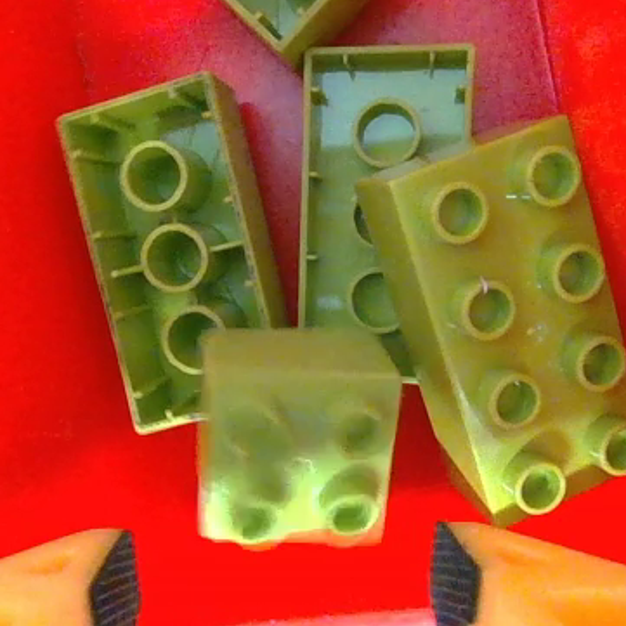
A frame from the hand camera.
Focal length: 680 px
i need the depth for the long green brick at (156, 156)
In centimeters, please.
12.7 centimeters.
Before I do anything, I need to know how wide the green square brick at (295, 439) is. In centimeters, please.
3.1 centimeters.
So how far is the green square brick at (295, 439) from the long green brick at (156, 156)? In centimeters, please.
5.9 centimeters.
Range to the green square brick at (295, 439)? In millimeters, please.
106 millimeters.
